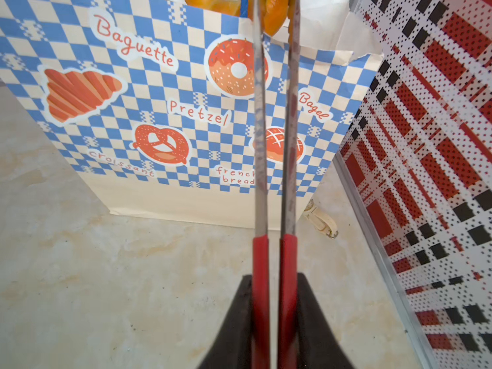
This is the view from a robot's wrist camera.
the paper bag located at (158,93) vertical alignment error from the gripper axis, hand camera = up: 5.8 cm
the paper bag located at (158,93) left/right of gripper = left
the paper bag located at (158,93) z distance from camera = 17.1 cm
